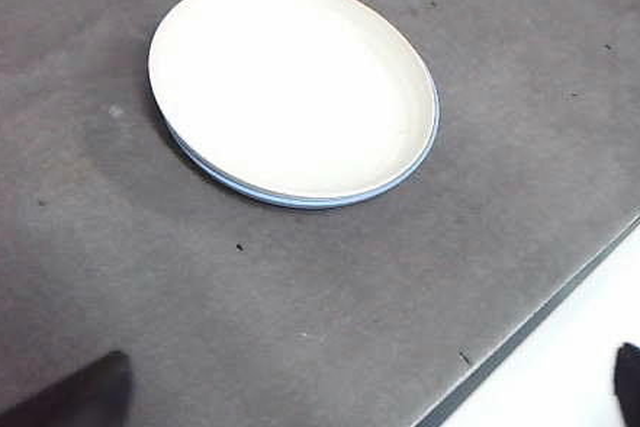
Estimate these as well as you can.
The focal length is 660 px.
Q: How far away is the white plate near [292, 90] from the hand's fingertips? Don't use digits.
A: thirty-nine centimetres
